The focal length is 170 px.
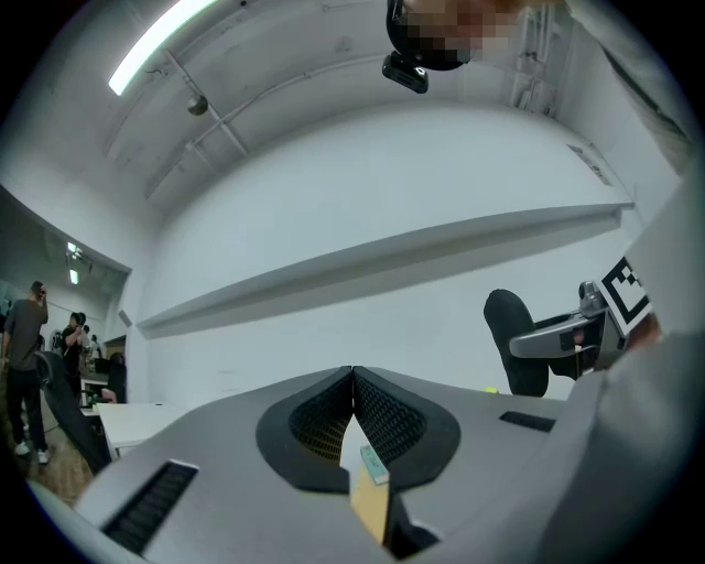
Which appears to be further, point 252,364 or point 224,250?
point 224,250

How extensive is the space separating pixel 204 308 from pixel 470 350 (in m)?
1.526

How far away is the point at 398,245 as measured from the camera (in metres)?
0.649

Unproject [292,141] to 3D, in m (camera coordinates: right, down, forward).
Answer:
(-0.526, -1.250, 1.151)

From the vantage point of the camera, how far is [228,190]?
1121 millimetres

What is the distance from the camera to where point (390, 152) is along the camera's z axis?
786 mm

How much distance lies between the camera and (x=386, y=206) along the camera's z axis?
0.649 metres

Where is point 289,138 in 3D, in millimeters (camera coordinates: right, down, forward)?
(-591, -1363, 1206)

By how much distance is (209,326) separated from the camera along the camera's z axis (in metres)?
0.867

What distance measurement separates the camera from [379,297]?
688mm

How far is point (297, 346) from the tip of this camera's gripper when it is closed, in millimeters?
677

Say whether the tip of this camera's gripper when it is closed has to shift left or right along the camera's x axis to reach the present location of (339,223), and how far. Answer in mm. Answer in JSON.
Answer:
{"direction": "left", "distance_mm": 60}

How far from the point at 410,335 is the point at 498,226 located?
25.59 inches

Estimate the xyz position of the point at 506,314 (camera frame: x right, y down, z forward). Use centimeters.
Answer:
(19.2, 3.9, 16.2)

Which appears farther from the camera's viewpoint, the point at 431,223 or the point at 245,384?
the point at 245,384

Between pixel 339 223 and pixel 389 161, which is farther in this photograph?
pixel 389 161

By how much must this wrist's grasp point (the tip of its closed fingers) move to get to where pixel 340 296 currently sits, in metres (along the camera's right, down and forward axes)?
(-0.058, 0.006, 0.618)

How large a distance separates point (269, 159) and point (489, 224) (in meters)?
1.609

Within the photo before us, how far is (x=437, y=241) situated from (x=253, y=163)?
163.7cm

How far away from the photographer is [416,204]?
2.032 ft

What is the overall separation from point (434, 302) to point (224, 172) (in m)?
2.281

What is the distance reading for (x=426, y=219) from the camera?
0.583 metres

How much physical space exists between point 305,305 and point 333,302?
136mm

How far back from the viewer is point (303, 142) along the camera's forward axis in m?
1.081

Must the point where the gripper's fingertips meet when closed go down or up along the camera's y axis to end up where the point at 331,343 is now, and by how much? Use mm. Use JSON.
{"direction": "down", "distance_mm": 197}
